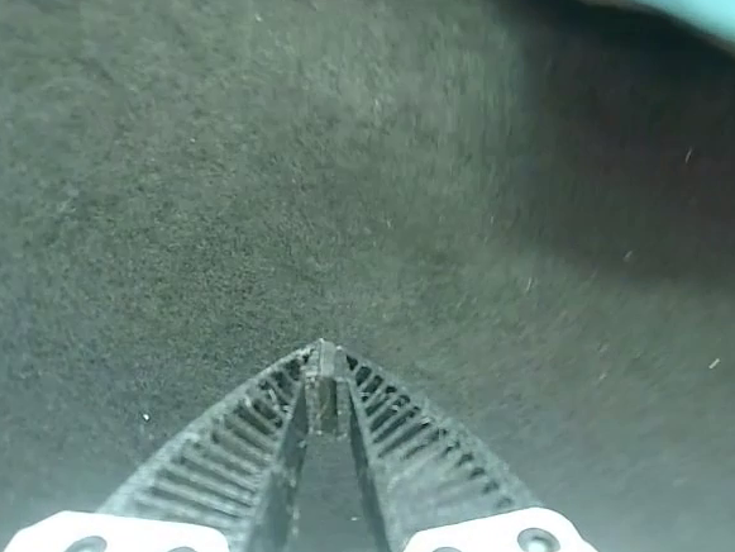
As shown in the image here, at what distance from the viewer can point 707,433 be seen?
0.167 m

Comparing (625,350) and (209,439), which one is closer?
(209,439)

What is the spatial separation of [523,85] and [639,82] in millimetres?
36

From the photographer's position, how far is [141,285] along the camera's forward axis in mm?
172

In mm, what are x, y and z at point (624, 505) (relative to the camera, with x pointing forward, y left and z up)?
(164, -71, -64)

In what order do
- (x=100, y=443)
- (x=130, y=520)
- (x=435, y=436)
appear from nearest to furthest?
1. (x=130, y=520)
2. (x=435, y=436)
3. (x=100, y=443)

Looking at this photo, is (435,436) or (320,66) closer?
(435,436)

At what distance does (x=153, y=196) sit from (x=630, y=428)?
0.157m

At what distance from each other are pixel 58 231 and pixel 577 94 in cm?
16.6

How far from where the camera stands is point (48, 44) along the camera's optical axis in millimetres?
182

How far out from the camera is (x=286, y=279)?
6.82 inches

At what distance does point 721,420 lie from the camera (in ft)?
0.549

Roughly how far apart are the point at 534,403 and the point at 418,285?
0.155ft

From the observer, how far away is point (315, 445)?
0.541 feet

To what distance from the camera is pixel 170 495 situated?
0.084 meters

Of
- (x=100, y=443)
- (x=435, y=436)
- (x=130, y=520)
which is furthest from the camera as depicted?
(x=100, y=443)

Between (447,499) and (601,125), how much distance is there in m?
0.137

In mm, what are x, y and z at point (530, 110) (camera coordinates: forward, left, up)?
(180, -51, 51)

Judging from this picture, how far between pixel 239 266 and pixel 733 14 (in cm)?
15.2

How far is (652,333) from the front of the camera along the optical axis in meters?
0.171

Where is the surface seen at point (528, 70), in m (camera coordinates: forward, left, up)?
(0.183, -0.051, 0.065)

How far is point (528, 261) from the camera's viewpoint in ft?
0.569

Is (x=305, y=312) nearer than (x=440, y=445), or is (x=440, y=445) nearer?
(x=440, y=445)
